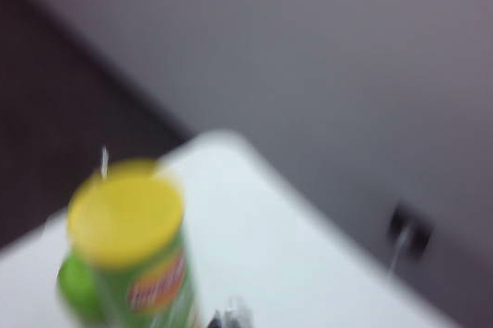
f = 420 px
[request] How wide must the gripper open to fit around the yellow lid?
a: 7 centimeters
b: 1 centimeter
c: 4 centimeters
d: 2 centimeters
[reply] a
